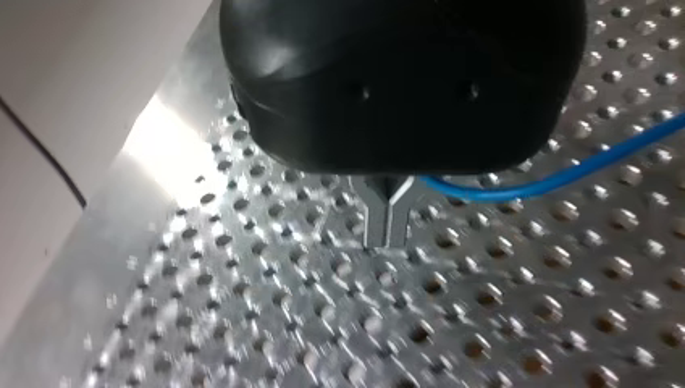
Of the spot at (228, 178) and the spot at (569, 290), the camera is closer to the spot at (569, 290).
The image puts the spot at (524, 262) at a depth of 18.5 cm.
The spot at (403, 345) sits 18.2 cm from the camera.
